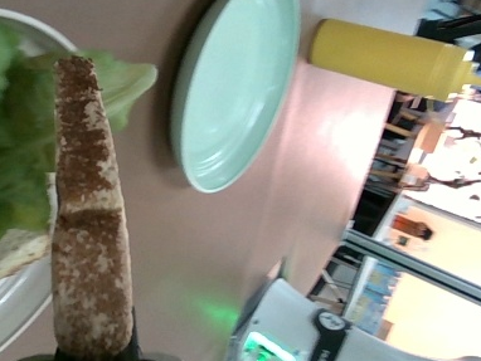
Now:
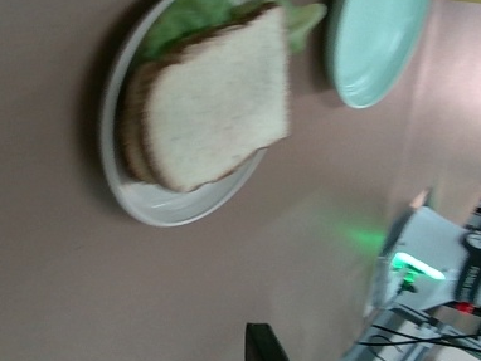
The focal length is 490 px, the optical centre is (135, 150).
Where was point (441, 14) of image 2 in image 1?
[303, 81]
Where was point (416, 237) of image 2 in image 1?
[269, 314]
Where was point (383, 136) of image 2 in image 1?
[240, 212]
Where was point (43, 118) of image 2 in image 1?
out of view
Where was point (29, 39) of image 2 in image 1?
out of view
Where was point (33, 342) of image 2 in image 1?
out of view
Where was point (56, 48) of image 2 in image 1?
out of view
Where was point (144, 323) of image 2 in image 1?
out of view
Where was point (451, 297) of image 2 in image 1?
out of view
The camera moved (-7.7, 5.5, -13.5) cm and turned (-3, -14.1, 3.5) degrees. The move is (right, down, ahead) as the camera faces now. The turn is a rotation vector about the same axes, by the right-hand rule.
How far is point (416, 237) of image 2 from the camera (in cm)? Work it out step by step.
Same point in image 1: (269, 314)
Lens distortion: small
With the camera's turn undone = (269, 314) rotated by (3, 14.1, -3.5) degrees = (418, 289)
Disparity in y = 289 - 237 = 52 px
Pixels from centre = 289 - 150 = 139 px
Depth = (focal length * move down - pixels from centre * move ahead) / disparity = (490 * 5.5 - 139 * (-13.5)) / 52 = (2695 - (-1876.5)) / 52 = 4571.5 / 52 = 87.9 cm
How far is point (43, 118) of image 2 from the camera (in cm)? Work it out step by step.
Same point in image 1: out of view, so can't triangulate
Depth: about 31.7 cm
